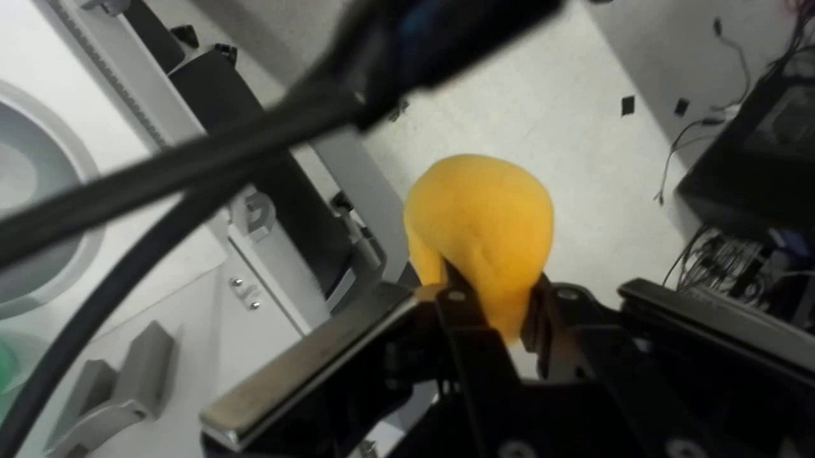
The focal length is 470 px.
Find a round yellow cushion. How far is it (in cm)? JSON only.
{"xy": [479, 215], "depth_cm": 14.6}
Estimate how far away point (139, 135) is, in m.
0.31
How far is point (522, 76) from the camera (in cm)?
138.7
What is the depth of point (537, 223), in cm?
14.8
